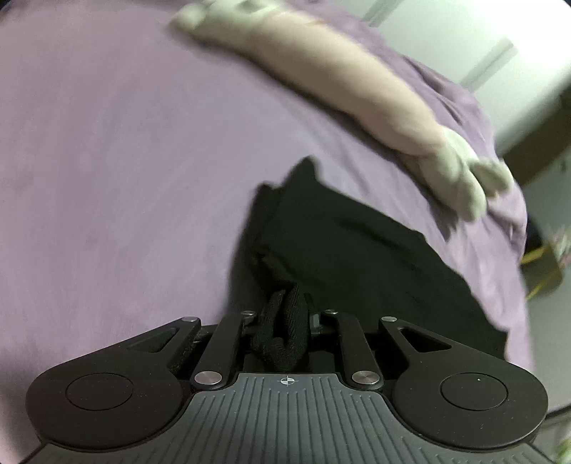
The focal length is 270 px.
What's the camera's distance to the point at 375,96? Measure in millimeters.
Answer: It's roughly 361 mm from the lens.
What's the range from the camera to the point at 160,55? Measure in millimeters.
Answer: Depth: 278 mm.
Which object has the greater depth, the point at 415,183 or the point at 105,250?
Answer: The point at 415,183 is the more distant one.
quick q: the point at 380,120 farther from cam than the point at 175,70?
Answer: yes
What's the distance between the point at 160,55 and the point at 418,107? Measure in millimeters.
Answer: Somewhere around 413 mm.
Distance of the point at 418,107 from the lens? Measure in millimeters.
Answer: Roughly 377 mm.
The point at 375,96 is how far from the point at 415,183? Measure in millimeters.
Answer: Around 175 mm.
